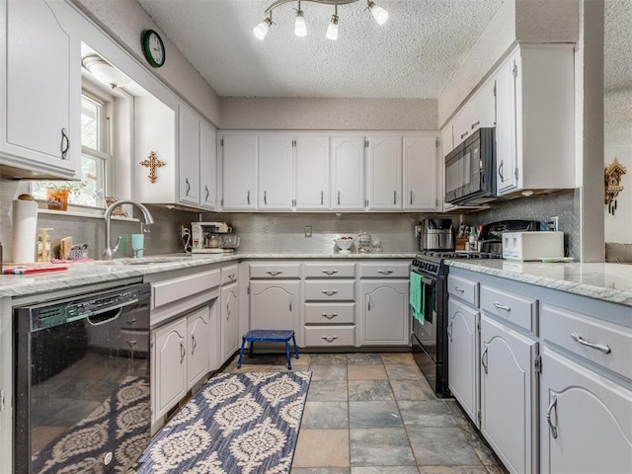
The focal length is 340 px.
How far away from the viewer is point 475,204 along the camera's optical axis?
302cm

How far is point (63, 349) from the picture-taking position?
110 centimetres

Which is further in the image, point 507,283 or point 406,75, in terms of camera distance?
point 406,75

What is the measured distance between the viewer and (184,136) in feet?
9.23

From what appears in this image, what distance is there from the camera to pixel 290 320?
3.21 meters

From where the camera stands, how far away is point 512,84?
210 cm

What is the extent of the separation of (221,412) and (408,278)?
1957 millimetres

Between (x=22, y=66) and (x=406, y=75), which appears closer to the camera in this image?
(x=22, y=66)

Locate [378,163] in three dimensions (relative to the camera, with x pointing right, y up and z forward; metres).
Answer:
(0.65, 0.76, 3.52)

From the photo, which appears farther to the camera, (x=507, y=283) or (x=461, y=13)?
(x=461, y=13)

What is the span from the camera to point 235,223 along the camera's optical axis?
3828 mm

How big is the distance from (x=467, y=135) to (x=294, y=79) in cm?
161

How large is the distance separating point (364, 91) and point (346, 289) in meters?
1.97

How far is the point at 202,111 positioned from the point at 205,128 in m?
0.19

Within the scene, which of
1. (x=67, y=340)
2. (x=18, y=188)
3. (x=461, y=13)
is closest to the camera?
(x=67, y=340)

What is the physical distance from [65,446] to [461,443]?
1744mm

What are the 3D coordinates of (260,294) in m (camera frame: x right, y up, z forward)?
(-0.53, -0.55, 3.22)

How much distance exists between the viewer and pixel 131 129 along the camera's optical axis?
258cm

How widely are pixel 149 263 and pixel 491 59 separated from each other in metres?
2.56

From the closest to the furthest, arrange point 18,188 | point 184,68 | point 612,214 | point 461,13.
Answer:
point 18,188 < point 461,13 < point 184,68 < point 612,214

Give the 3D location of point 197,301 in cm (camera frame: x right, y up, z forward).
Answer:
(-79, -43, 227)

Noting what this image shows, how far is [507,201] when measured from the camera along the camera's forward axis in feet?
9.02

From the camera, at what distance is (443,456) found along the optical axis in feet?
5.44
